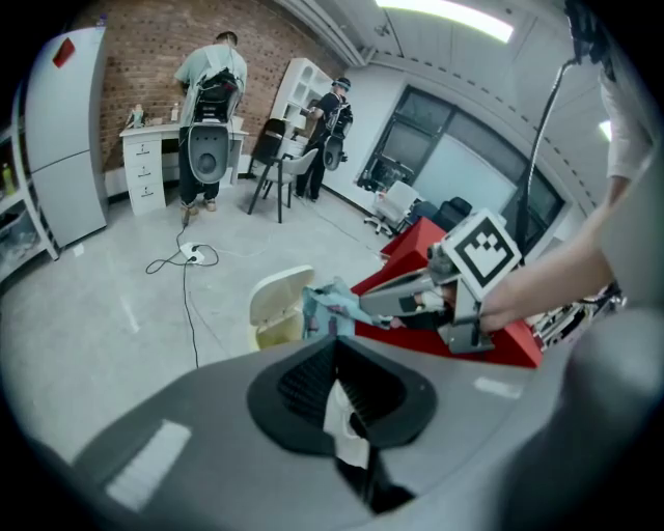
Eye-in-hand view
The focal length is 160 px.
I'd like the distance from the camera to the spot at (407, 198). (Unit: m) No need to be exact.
2.4 metres

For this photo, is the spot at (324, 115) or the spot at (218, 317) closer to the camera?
The spot at (218, 317)

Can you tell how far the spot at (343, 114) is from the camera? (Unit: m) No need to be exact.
1.6 metres

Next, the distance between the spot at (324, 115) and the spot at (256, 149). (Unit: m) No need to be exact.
1.1 metres

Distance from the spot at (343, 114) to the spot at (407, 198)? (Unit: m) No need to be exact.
1.6 metres

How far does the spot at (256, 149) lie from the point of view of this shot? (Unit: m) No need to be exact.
1.9 metres

